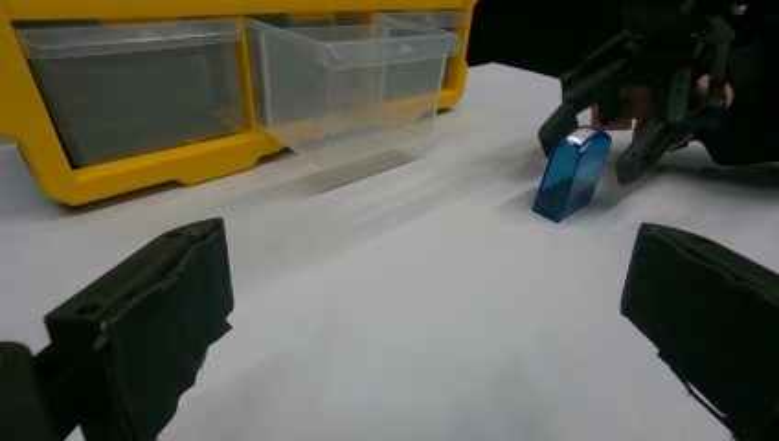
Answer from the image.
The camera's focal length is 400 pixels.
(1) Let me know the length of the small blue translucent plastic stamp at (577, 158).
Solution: 2.6 inches
